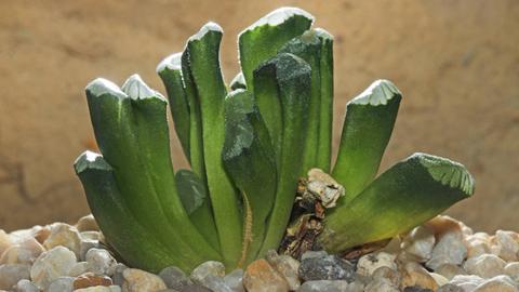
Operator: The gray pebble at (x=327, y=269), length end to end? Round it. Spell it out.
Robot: One centimetre
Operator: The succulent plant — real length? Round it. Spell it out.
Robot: Eight centimetres
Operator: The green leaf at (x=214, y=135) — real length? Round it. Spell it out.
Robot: Five centimetres
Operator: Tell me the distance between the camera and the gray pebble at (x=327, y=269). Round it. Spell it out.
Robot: Twenty-four centimetres
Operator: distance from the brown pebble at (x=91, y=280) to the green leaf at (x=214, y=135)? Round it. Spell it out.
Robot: Four centimetres
